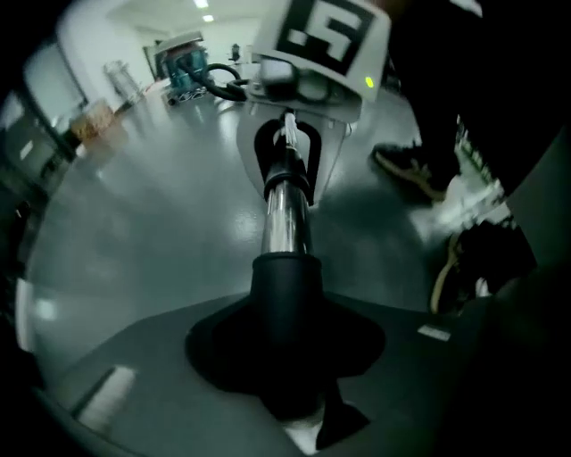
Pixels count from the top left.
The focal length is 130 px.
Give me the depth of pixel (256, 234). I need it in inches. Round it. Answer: ~10 inches
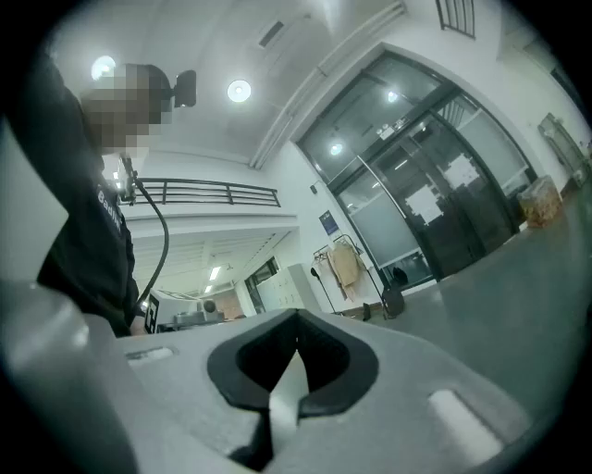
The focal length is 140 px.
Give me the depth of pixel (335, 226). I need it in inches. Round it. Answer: ~103 inches
